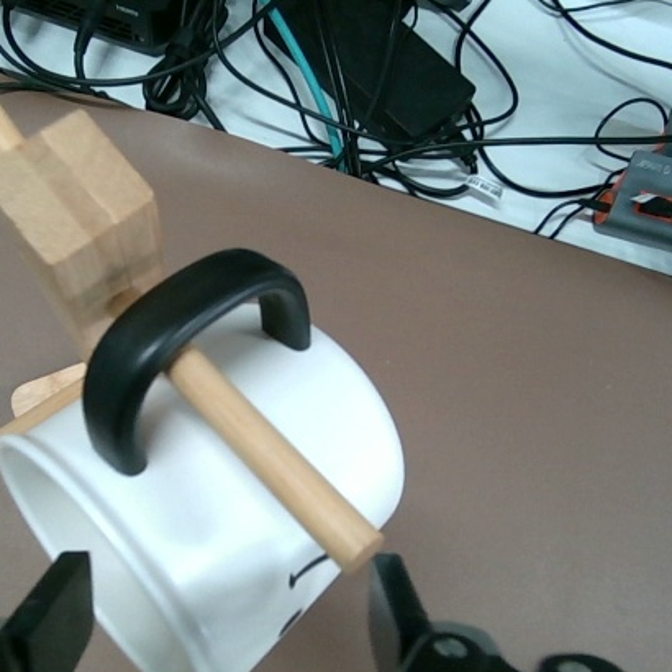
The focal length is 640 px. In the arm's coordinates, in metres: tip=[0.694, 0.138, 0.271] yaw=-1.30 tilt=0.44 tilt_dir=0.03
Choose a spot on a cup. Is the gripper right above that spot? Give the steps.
Cup: at (233, 553)
Spot straight below the gripper: (229, 601)
Error right in the picture ≈ 0.000 m
Error up in the picture ≈ 0.011 m
Picture right, in the arm's axes = (cos(yaw), sin(yaw)) = (cos(-1.30), sin(-1.30)) = (0.267, -0.964)
Picture up, in the arm's axes = (-sin(yaw), cos(yaw)) = (0.964, 0.267)
Move = error right · picture right + error up · picture up = 0.000 · (0.267, -0.964) + 0.011 · (0.964, 0.267) = (0.011, 0.003) m
Target = tip + move = (0.694, 0.138) + (0.011, 0.003) = (0.705, 0.141) m
Distance to move = √(0.011² + 0.003²) = 0.011 m
Lined up (within 0.02 m)? 0.011 < 0.02, so yes
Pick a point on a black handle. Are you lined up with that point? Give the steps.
Black handle: at (159, 320)
Spot straight below the gripper: (229, 601)
Error right in the picture ≈ -0.016 m
Error up in the picture ≈ 0.056 m
Picture right, in the arm's axes = (cos(yaw), sin(yaw)) = (cos(-1.30), sin(-1.30)) = (0.267, -0.964)
Picture up, in the arm's axes = (-sin(yaw), cos(yaw)) = (0.964, 0.267)
Move = error right · picture right + error up · picture up = -0.016 · (0.267, -0.964) + 0.056 · (0.964, 0.267) = (0.050, 0.030) m
Target = tip + move = (0.694, 0.138) + (0.050, 0.030) = (0.744, 0.168) m
Distance to move = √(0.050² + 0.030²) = 0.058 m
Lined up (within 0.02 m)? 0.058 ≥ 0.02, so no
